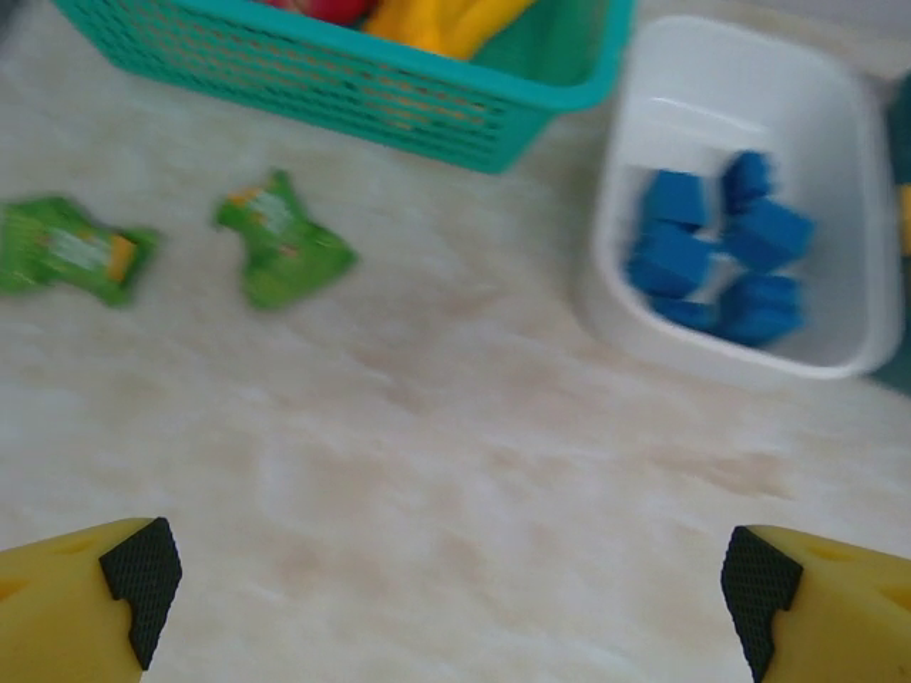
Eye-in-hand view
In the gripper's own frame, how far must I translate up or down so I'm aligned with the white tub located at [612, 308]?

For the arm to point straight at the white tub located at [612, 308], its up/down shift in the tool frame is 4.2 centimeters down.

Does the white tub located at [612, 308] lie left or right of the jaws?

From the hand's current position, the white tub located at [612, 308] is to the right.

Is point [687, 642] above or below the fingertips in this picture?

Point [687, 642] appears below the fingertips in the picture.

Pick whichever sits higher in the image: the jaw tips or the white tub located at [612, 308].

The white tub located at [612, 308] is higher in the image.

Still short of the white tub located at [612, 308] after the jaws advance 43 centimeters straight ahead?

nope

